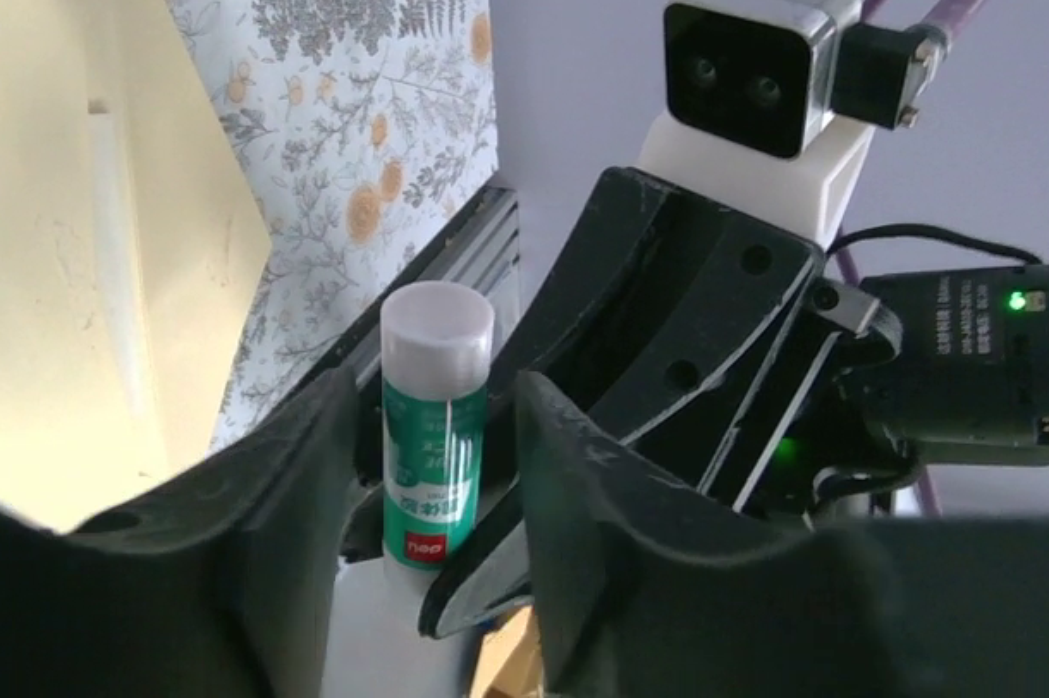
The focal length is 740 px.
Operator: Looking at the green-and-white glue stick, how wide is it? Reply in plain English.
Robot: It measures about 19 millimeters.
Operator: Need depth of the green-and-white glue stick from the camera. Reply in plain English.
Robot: Maybe 133 millimeters.
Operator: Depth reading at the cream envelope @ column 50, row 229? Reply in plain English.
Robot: Looks like 273 millimeters.
